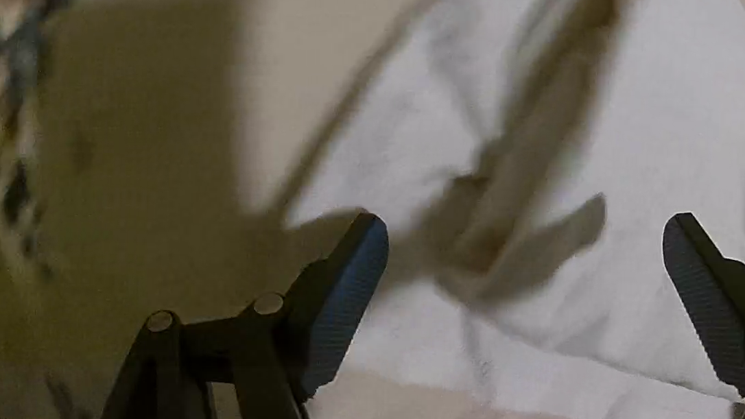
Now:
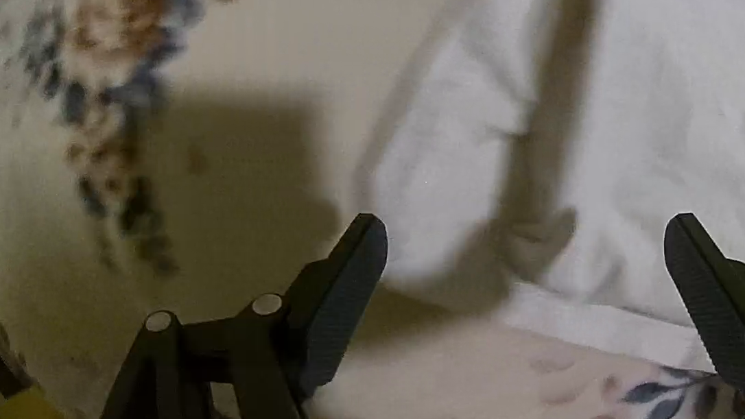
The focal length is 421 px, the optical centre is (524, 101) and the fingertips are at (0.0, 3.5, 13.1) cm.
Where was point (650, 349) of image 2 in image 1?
[582, 405]
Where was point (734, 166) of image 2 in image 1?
[717, 214]
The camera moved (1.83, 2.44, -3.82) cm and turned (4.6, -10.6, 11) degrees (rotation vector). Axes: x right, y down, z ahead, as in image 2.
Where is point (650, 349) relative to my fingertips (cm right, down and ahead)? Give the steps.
In image 1: (582, 405)
Lens distortion: too large to triangulate
Depth by eye ~ 17.4 cm
Right of the camera ~ 6.2 cm
Down from the camera ~ 12.2 cm
From the fingertips = (right, down, depth) - fingertips = (6.2, 12.2, 17.4) - (0.0, 3.5, 13.1) = (6.2, 8.7, 4.3) cm
If I closed now, would that point be between the fingertips? no
